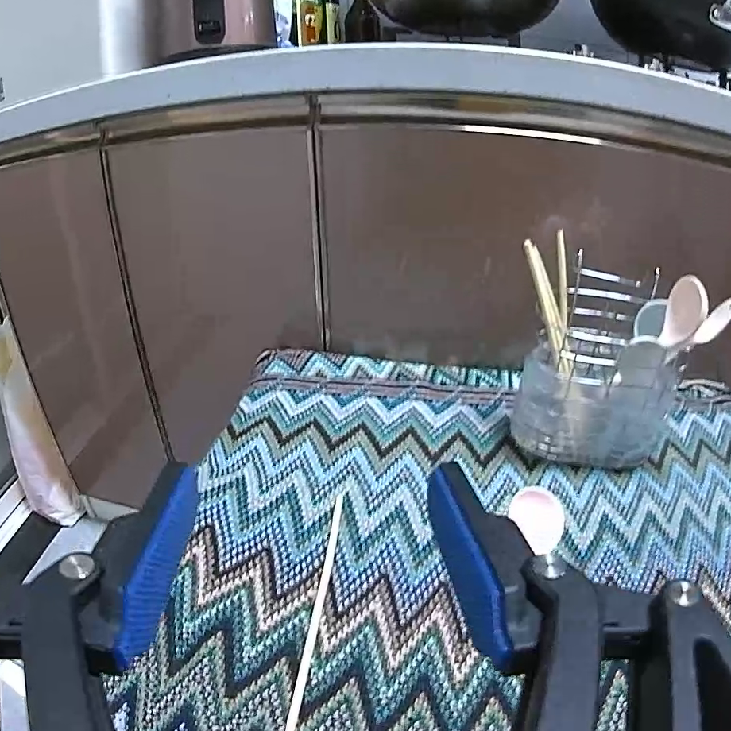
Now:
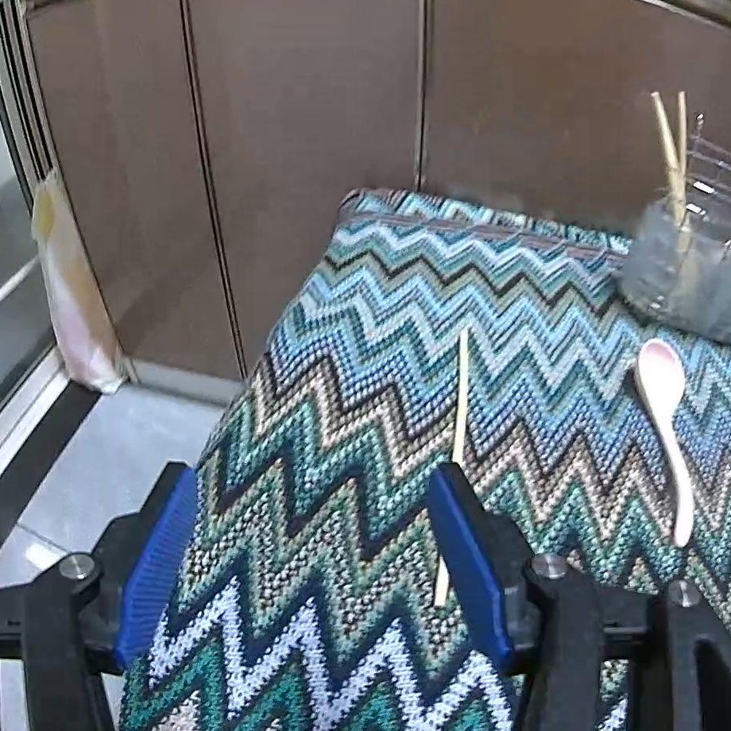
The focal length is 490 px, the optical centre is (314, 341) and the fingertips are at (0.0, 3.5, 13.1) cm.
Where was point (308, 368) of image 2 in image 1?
[194, 540]
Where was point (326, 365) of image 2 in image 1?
[209, 535]
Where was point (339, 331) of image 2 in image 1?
[224, 501]
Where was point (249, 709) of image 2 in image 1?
out of view
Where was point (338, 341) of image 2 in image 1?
[222, 511]
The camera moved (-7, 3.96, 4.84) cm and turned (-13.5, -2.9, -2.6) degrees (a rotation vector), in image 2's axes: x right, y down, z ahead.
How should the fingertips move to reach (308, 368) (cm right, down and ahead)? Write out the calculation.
Match in image 1: (194, 540)
Lens distortion: too large to triangulate
Depth by eye ≈ 30.1 cm
Right of the camera = (x - centre x) * depth / focal length = (308 - 314) * 30.1 / 490 = -0.4 cm
Down from the camera = (y - centre y) * depth / focal length = (368 - 341) * 30.1 / 490 = 1.7 cm
Offset = (right, down, depth) - fingertips = (-0.4, 1.7, 30.1) - (0.0, 3.5, 13.1) = (-0.4, -1.8, 17.0) cm
Would closing now pinch that exact spot? no
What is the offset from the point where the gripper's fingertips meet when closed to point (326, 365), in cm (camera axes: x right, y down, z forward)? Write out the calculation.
Match in image 1: (209, 535)
Lens distortion: too large to triangulate
Depth by eye ≈ 30.3 cm
Right of the camera = (x - centre x) * depth / focal length = (326 - 314) * 30.3 / 490 = 0.7 cm
Down from the camera = (y - centre y) * depth / focal length = (365 - 341) * 30.3 / 490 = 1.5 cm
Offset = (right, down, depth) - fingertips = (0.7, 1.5, 30.3) - (0.0, 3.5, 13.1) = (0.7, -2.0, 17.2) cm
Would closing now pinch that exact spot? no
